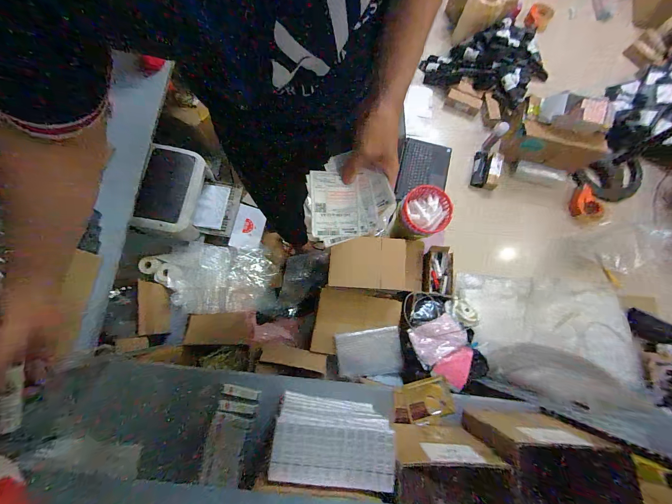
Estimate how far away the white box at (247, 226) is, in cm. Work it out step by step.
Edges: (254, 207), (241, 248)
True span ≈ 20.1 cm
Apparent span = √((254 − 241)² + (248 − 207)²) = 43 px
Focal length ≈ 280 px
Distance from the camera = focal length × true span ÷ apparent span = 280 × 20.1 ÷ 43 = 130.9 cm
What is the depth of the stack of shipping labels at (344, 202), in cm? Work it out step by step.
Edges: (349, 152), (349, 240)
True span ≈ 13.5 cm
Apparent span = 240 − 152 = 88 px
Distance from the camera = focal length × true span ÷ apparent span = 280 × 13.5 ÷ 88 = 43.0 cm
